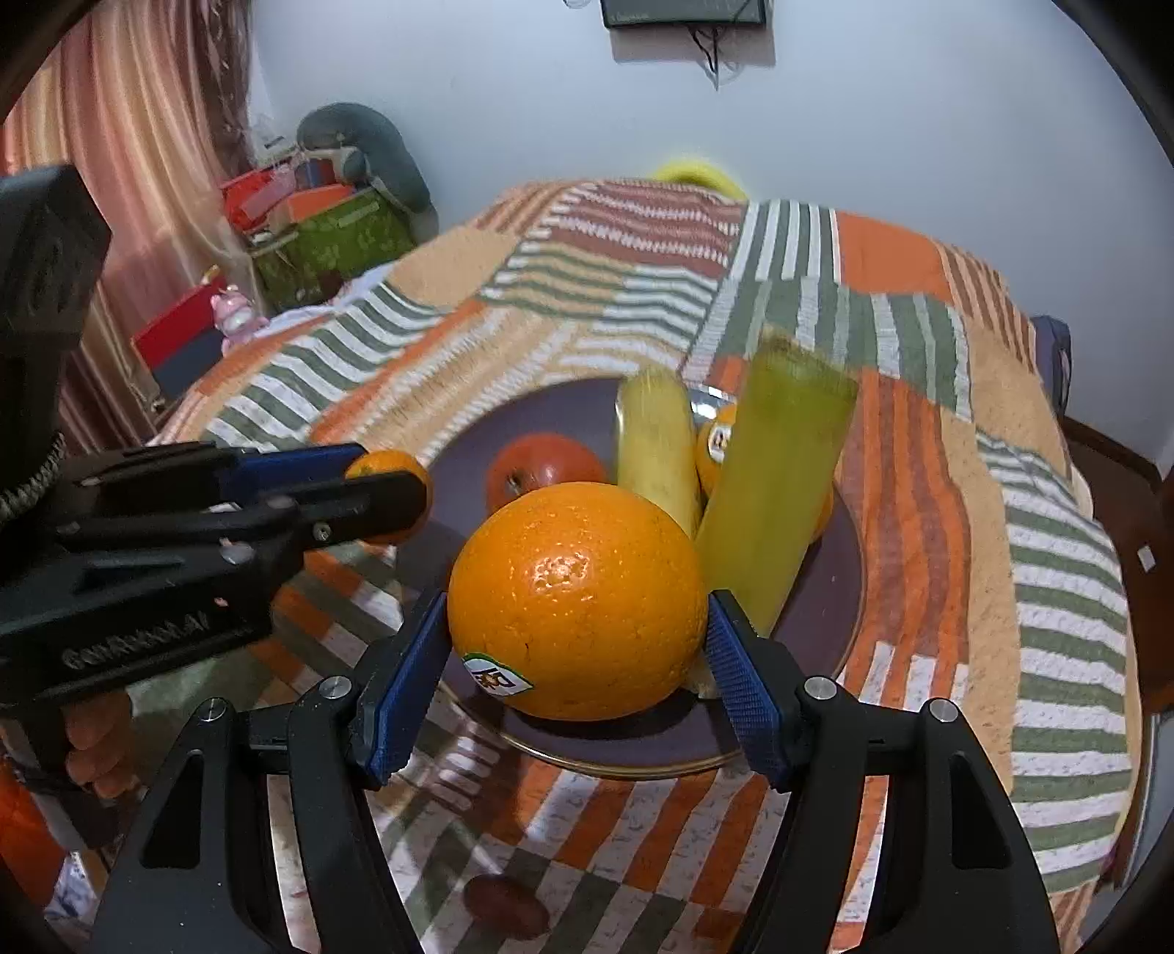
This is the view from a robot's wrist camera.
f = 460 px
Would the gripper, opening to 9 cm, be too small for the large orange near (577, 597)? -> No
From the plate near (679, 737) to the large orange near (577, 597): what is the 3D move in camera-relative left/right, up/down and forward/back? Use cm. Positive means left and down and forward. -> [+3.3, -5.7, -3.4]
